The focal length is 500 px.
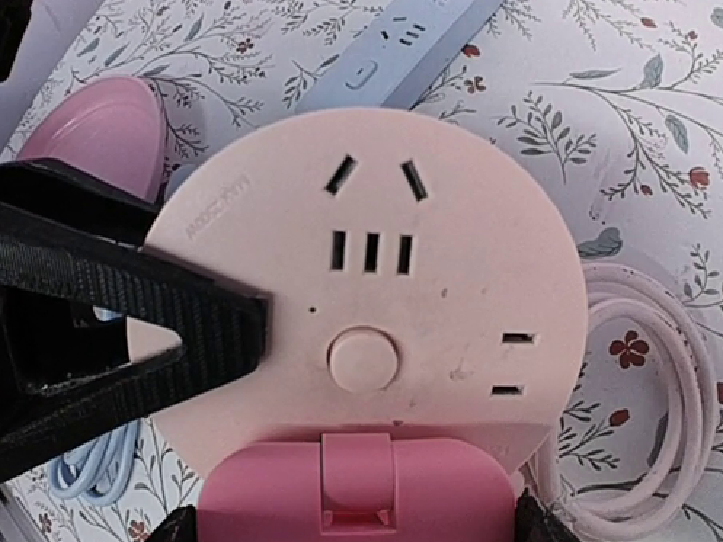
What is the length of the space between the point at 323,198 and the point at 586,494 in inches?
6.72

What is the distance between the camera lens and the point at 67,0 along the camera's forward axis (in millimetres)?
456

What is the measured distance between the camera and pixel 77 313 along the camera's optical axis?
0.393 ft

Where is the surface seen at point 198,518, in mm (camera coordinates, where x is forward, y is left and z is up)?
(84, 31, -48)

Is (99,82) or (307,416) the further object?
(99,82)

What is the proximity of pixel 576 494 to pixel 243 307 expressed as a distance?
167 millimetres

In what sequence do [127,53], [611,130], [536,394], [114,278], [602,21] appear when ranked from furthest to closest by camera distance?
[127,53], [602,21], [611,130], [536,394], [114,278]

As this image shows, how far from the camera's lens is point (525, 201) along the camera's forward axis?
0.09 metres

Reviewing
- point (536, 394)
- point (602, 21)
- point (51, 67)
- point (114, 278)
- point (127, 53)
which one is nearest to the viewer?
point (114, 278)

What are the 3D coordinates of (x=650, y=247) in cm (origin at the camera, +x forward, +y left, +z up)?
(20.0, -13.2, 1.1)

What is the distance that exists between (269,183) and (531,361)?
6.5cm

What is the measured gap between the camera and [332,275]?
9.4 cm

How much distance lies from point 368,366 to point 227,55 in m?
0.31

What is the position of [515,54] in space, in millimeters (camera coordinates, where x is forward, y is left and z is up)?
(253, -87, 122)

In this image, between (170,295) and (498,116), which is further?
(498,116)

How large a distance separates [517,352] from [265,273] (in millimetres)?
54

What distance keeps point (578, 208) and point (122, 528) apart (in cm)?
30.1

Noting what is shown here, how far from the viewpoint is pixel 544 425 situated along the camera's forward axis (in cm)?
10.6

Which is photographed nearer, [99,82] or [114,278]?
[114,278]

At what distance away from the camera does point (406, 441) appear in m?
0.10

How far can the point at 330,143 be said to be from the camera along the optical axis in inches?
3.42

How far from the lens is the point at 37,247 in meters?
0.08

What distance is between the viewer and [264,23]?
0.33 m
